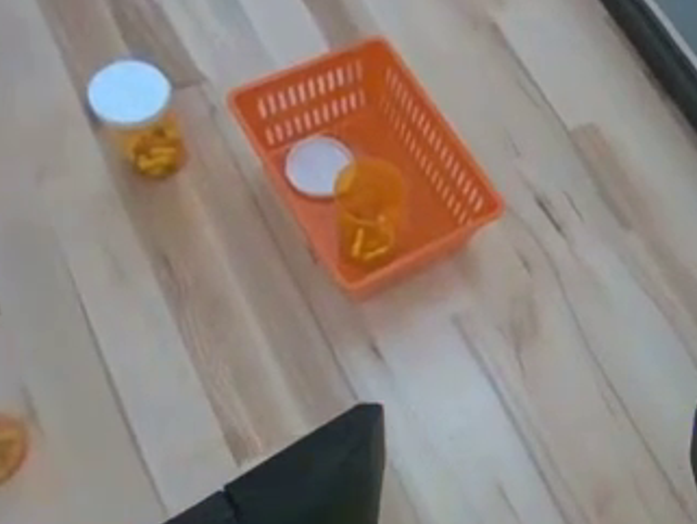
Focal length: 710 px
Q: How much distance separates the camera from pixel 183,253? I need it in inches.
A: 18.6 in.
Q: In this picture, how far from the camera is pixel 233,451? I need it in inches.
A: 16.4 in.
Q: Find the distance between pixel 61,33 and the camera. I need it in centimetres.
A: 55.0 cm.
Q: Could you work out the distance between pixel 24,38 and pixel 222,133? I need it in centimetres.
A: 15.8 cm.
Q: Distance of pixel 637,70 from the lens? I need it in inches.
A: 21.2 in.
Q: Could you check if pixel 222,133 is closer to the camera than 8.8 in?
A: Nope.
